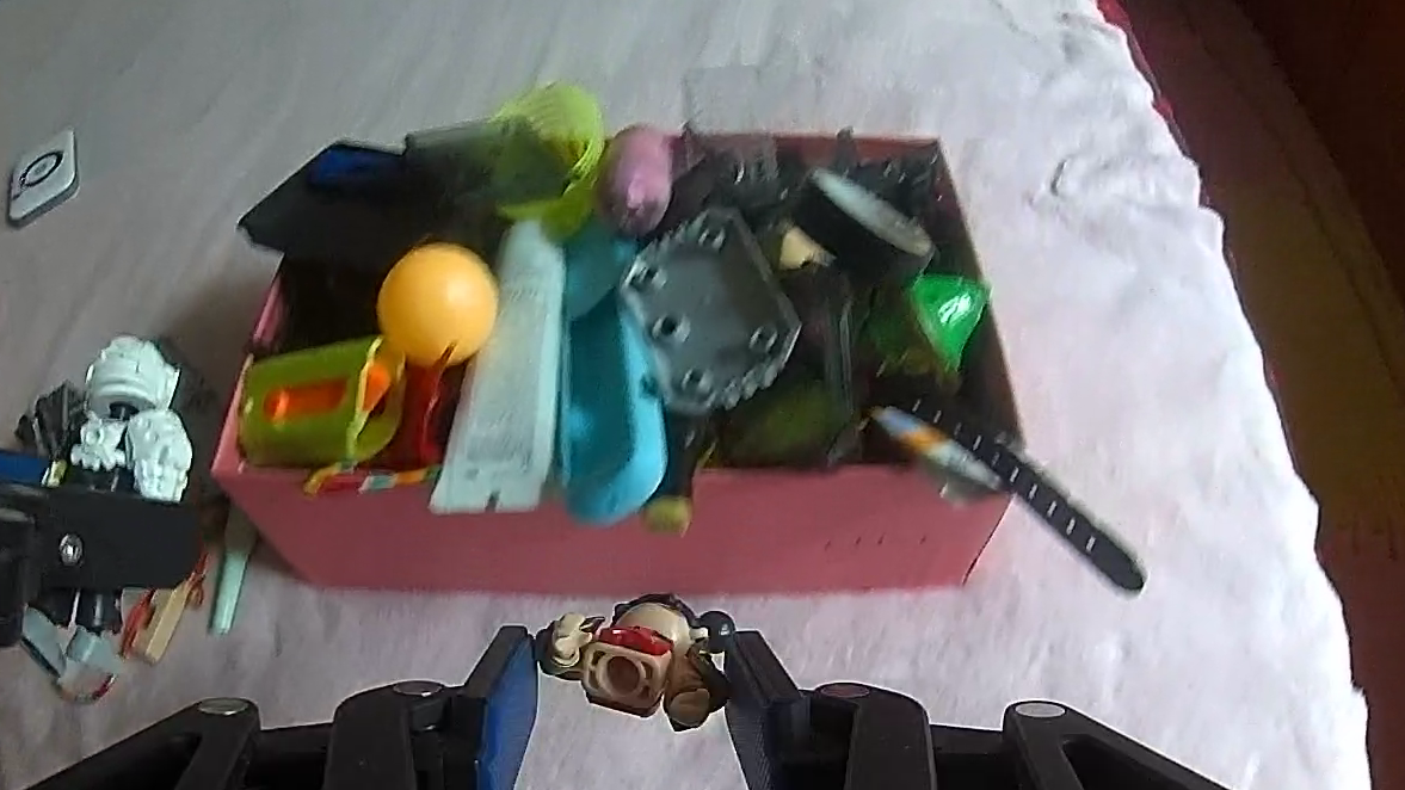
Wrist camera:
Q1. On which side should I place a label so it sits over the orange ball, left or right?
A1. left

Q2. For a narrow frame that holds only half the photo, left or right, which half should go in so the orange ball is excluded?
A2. right

